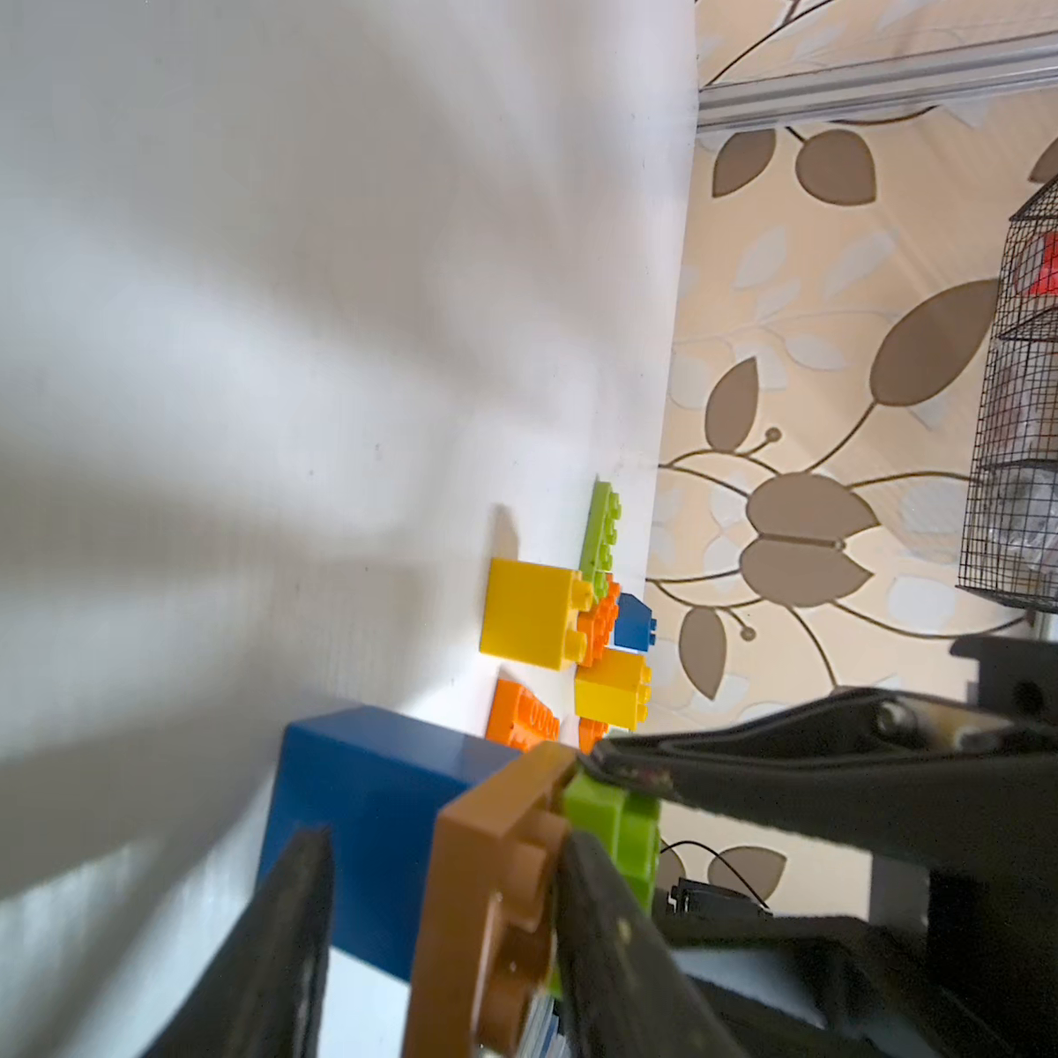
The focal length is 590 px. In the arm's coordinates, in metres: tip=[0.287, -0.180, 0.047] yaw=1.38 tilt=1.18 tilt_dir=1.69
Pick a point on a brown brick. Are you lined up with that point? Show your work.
Brown brick: pixel (485, 915)
Where the gripper would land if it went straight down: (387, 842)
Offset right in the picture ≈ -0.021 m (as if seen from straight overhead; perspective puts the point's pixel right of the landing spot)
Offset up in the picture ≈ 0.013 m (as if seen from straight overhead; perspective puts the point's pixel below the landing spot)
Picture right, in the arm's axes = (cos(yaw), sin(yaw)) = (cos(1.38), sin(1.38)) = (0.190, 0.982)
Picture up, in the arm's axes = (-sin(yaw), cos(yaw)) = (-0.982, 0.190)
Move = offset right × picture right + offset up × picture up = -0.021 × (0.190, 0.982) + 0.013 × (-0.982, 0.190) = (-0.017, -0.018) m
Target = tip + move = (0.287, -0.180) + (-0.017, -0.018) = (0.270, -0.198) m
Length of the move = √((-0.017)² + (-0.018)²) = 0.025 m
Lined up (within 0.02 m)? 0.025 ≥ 0.02, so no
